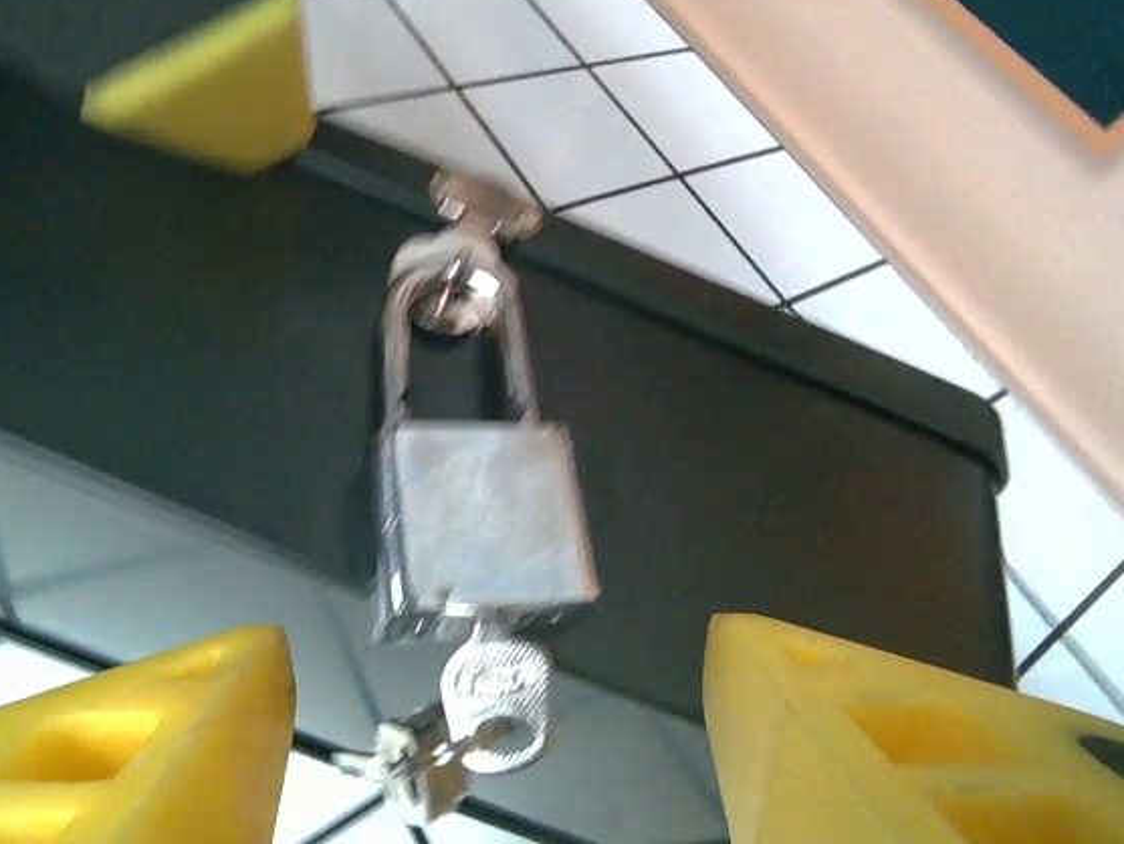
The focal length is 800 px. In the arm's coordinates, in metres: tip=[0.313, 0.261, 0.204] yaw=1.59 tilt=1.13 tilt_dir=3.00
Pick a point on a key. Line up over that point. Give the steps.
Key: pixel (499, 687)
Spot straight below the gripper: (465, 689)
Offset right in the image: about 0.004 m
Offset up in the image: about 0.000 m
Image right, in the arm's axes = (cos(yaw), sin(yaw)) = (cos(1.59), sin(1.59)) = (-0.019, 1.000)
Image up, in the arm's axes = (-sin(yaw), cos(yaw)) = (-1.000, -0.019)
Move = offset right * image right + offset up * image up = 0.004 * (-0.019, 1.000) + 0.000 * (-1.000, -0.019) = (0.000, 0.004) m
Target = tip + move = (0.313, 0.261) + (0.000, 0.004) = (0.313, 0.265) m
Length of the move = sqrt(0.000^2 + 0.004^2) = 0.004 m
Already lined up (within 0.02 m)? 0.004 < 0.02, so yes
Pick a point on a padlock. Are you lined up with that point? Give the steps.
Padlock: pixel (479, 517)
Spot straight below the gripper: (465, 689)
Offset right in the image: about -0.002 m
Offset up in the image: about 0.019 m
Image right, in the arm's axes = (cos(yaw), sin(yaw)) = (cos(1.59), sin(1.59)) = (-0.019, 1.000)
Image up, in the arm's axes = (-sin(yaw), cos(yaw)) = (-1.000, -0.019)
Move = offset right * image right + offset up * image up = -0.002 * (-0.019, 1.000) + 0.019 * (-1.000, -0.019) = (-0.019, -0.002) m
Target = tip + move = (0.313, 0.261) + (-0.019, -0.002) = (0.294, 0.259) m
Length of the move = sqrt((-0.019)^2 + (-0.002)^2) = 0.019 m
Lined up (within 0.02 m)? 0.019 < 0.02, so yes
